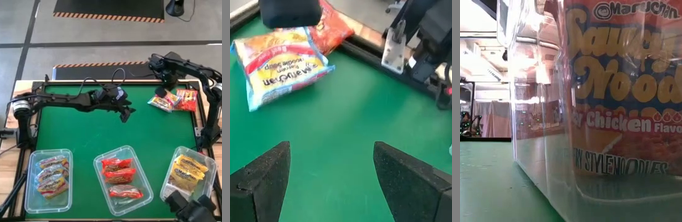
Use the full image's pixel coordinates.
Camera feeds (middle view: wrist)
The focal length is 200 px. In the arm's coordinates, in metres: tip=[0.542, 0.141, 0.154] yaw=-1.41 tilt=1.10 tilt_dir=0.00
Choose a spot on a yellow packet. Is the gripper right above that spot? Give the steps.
Yellow packet: pixel (279, 62)
Where the gripper would land: (284, 218)
Gap right in the picture ≈ -0.037 m
Gap up in the picture ≈ 0.204 m
Picture right, in the arm's axes = (cos(yaw), sin(yaw)) = (cos(-1.41), sin(-1.41)) = (0.160, -0.987)
Picture up, in the arm's axes = (-sin(yaw), cos(yaw)) = (0.987, 0.160)
Move = gap right * picture right + gap up * picture up = -0.037 * (0.160, -0.987) + 0.204 * (0.987, 0.160) = (0.195, 0.069) m
Target = tip + move = (0.542, 0.141) + (0.195, 0.069) = (0.737, 0.210) m
Length of the move = sqrt(0.195^2 + 0.069^2) = 0.207 m
Lined up (within 0.02 m)? 0.207 >= 0.02, so no
